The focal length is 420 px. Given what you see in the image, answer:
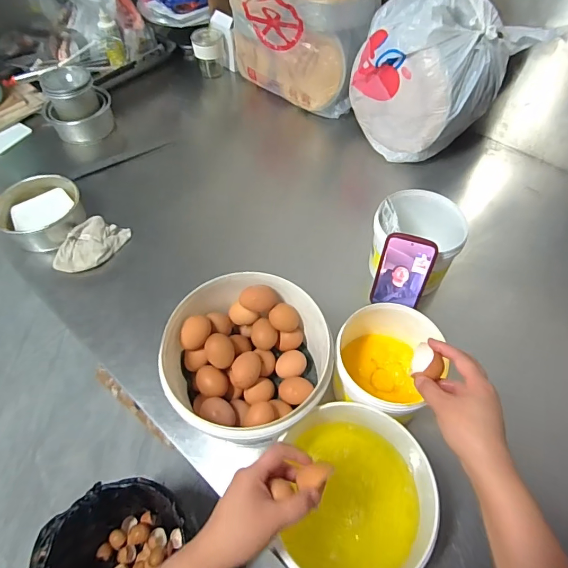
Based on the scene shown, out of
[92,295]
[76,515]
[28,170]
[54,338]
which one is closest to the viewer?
[92,295]

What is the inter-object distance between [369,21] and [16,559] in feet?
5.796

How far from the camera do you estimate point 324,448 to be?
1.971 feet

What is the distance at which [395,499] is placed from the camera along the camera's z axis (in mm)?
580

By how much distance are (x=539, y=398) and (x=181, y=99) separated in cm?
123.2

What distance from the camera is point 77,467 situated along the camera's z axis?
1.388 m

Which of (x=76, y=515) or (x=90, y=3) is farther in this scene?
(x=90, y=3)

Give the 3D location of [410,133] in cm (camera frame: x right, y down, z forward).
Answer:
(28.2, -33.8, 91.2)

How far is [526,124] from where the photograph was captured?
99.0cm

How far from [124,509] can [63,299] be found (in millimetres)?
690

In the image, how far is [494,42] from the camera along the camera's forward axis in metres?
0.793

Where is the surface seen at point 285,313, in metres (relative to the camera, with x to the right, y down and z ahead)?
(0.003, 0.046, 0.664)

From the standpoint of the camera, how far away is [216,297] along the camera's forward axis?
65.1 cm

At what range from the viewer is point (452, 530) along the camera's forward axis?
0.578 meters

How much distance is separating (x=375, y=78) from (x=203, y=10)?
570 mm

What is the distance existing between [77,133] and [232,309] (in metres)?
0.709

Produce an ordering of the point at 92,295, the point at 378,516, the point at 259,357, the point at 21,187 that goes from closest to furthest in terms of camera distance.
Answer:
the point at 378,516
the point at 259,357
the point at 92,295
the point at 21,187

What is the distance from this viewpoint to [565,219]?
0.863 metres

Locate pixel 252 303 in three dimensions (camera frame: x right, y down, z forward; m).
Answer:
(-0.048, 0.029, 0.638)

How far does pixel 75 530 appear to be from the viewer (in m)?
0.975

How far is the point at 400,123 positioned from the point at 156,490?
1018 millimetres

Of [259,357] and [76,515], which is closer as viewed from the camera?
[259,357]
